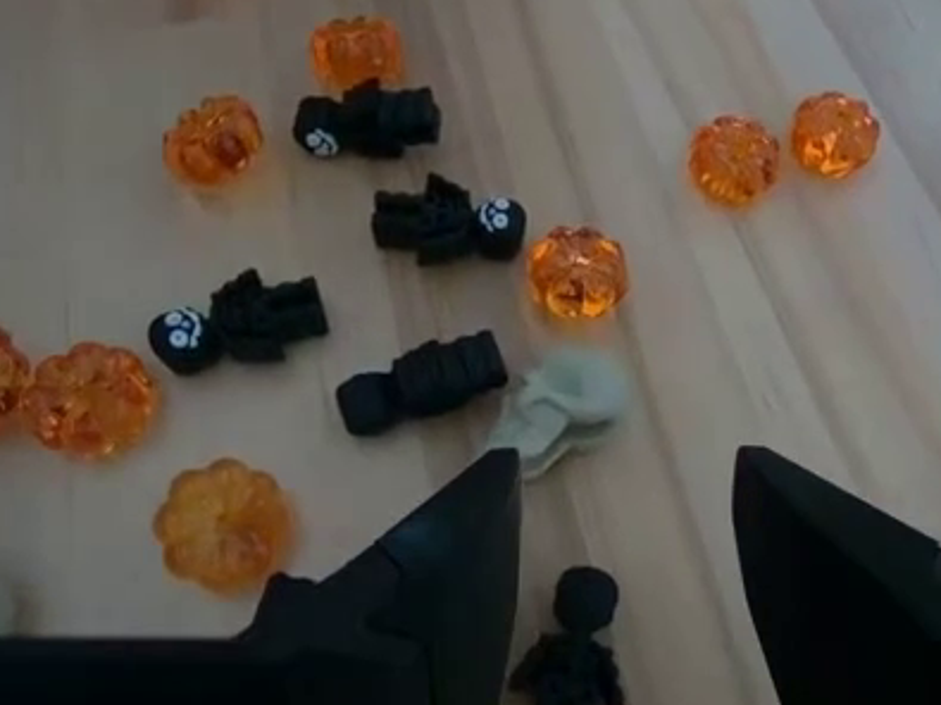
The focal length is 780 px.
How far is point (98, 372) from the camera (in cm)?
15.4
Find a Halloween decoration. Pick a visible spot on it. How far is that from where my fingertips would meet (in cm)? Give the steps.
Where the fingertips would meet: pixel (627, 482), depth ≈ 10.9 cm
Halloween decoration: pixel (439, 372), depth ≈ 15.7 cm
Ahead = object depth − fingertip depth = 15.7 − 10.9 = 4.8 cm
Right of the fingertips ≈ -3.3 cm
Down from the fingertips ≈ -1.4 cm
Distance = √(ahead² + right² + down²) = √(4.8² + (-3.3)² + (-1.4)²) = 6.0 cm
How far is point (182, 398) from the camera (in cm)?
16.2
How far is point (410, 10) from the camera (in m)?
0.216
